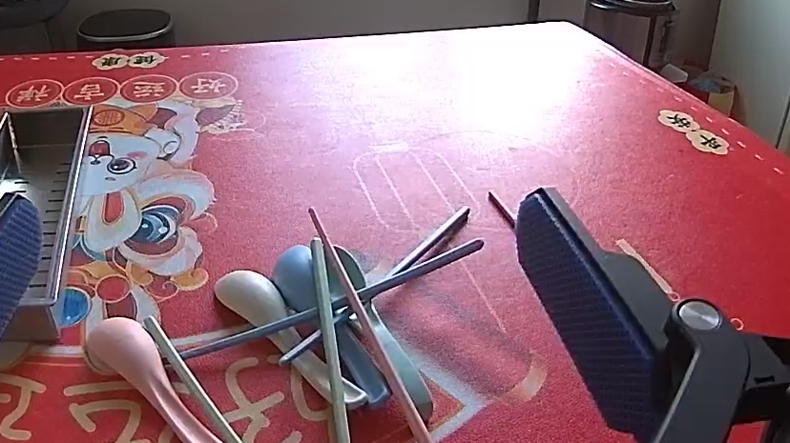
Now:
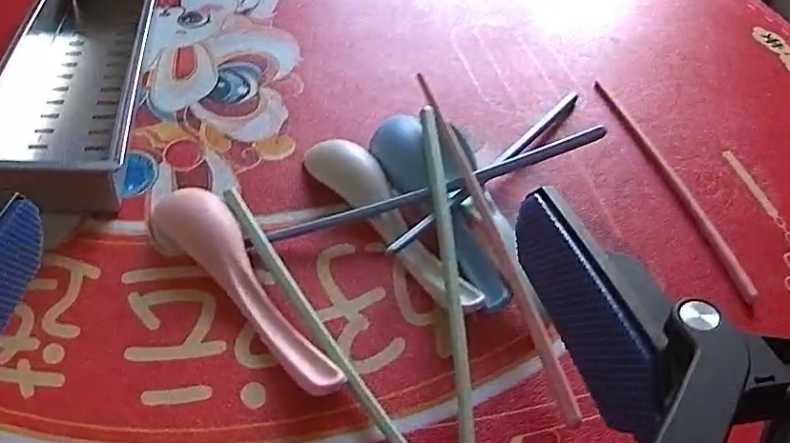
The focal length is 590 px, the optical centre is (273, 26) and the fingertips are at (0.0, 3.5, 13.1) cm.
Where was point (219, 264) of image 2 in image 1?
[141, 378]
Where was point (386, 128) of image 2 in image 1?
[286, 257]
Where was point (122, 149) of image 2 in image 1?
[59, 285]
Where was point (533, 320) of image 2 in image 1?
[411, 413]
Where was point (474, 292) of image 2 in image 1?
[358, 391]
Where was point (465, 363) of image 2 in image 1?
out of view
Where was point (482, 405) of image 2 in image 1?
out of view
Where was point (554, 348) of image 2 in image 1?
[433, 433]
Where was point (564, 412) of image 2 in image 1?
out of view
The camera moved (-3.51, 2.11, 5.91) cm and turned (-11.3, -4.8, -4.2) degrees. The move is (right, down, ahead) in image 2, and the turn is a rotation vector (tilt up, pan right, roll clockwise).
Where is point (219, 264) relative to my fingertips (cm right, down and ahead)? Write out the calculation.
Match in image 1: (141, 378)
Lens distortion: too large to triangulate
Depth by eye ≈ 25.9 cm
Right of the camera ≈ -2.5 cm
Down from the camera ≈ 11.1 cm
From the fingertips = (right, down, depth) - fingertips = (-2.5, 11.1, 25.9) - (0.0, 3.5, 13.1) = (-2.5, 7.6, 12.8) cm
If I closed now, would that point be between the fingertips? no
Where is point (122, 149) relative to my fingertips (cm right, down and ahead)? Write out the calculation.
Match in image 1: (59, 285)
Lens distortion: too large to triangulate
Depth by eye ≈ 28.7 cm
Right of the camera ≈ -7.6 cm
Down from the camera ≈ 6.2 cm
From the fingertips = (right, down, depth) - fingertips = (-7.6, 6.2, 28.7) - (0.0, 3.5, 13.1) = (-7.6, 2.7, 15.6) cm
If I closed now, would that point be between the fingertips? no
